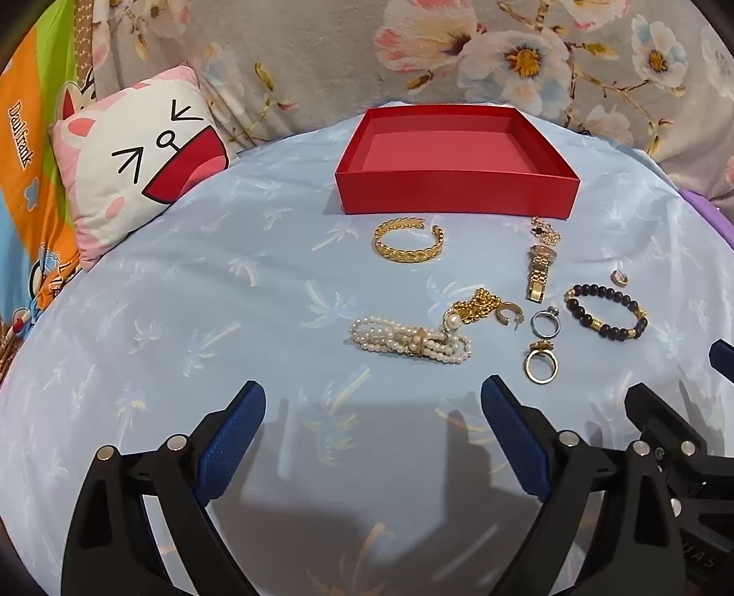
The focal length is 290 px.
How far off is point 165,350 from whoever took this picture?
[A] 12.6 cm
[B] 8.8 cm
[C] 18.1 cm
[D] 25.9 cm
[C]
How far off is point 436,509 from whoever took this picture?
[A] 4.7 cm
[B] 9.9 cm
[B]
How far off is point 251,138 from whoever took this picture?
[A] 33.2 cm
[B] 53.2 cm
[B]
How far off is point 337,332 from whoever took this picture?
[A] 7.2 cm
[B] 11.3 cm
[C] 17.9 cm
[C]
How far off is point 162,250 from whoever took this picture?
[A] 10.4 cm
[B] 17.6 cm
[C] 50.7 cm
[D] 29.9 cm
[D]
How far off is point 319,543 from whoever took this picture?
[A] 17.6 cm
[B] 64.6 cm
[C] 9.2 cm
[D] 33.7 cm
[C]
